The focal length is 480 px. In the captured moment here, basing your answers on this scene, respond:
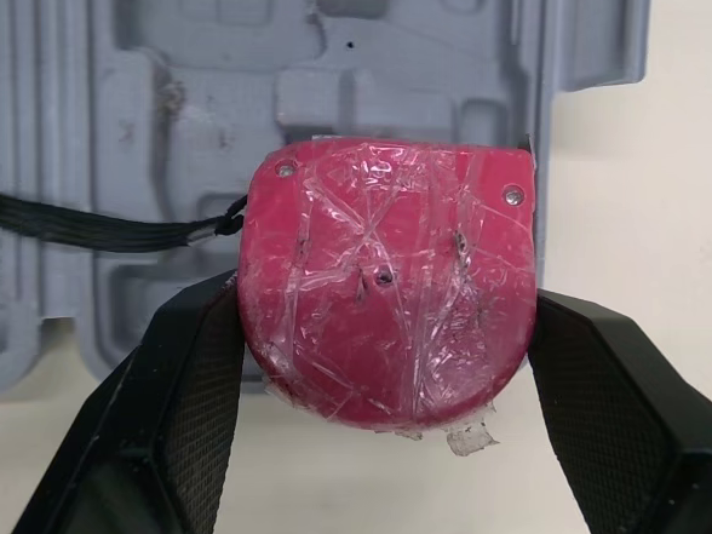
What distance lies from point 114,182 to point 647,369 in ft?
0.381

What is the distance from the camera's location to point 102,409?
0.197 feet

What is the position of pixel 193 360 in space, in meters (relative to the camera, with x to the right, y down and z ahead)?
(-0.023, 0.013, 0.068)

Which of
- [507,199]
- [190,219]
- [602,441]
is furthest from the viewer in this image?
[190,219]

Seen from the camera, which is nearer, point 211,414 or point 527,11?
point 211,414

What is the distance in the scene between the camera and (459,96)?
0.130 meters

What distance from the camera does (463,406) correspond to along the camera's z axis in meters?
0.085

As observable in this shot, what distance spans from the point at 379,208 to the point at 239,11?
0.072m

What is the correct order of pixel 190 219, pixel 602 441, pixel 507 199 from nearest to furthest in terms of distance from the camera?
pixel 602 441, pixel 507 199, pixel 190 219

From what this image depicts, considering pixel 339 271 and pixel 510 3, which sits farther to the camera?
pixel 510 3

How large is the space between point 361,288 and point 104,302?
6.9cm

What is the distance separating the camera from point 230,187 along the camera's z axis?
0.405ft

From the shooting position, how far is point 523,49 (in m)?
0.128

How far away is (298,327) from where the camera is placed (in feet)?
0.280

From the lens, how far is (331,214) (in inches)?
3.58

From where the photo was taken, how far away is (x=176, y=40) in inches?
4.72

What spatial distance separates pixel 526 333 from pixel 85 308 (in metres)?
0.099

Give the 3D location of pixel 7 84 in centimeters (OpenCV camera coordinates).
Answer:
(-7.8, -4.1, 10.4)

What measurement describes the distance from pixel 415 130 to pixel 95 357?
0.099 m

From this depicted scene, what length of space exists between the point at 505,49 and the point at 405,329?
9.1cm

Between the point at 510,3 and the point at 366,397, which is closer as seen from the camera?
the point at 366,397

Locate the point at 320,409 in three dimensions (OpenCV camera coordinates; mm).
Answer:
(-6, 25, 84)

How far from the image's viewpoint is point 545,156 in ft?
0.417
